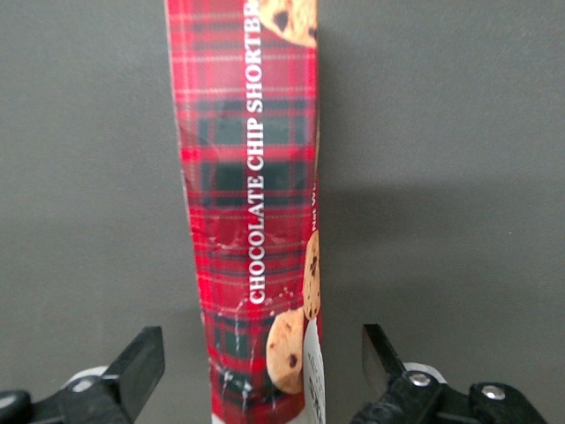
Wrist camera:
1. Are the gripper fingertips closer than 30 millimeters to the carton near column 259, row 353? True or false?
false
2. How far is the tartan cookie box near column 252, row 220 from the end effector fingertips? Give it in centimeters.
Estimated at 8.6 centimeters.
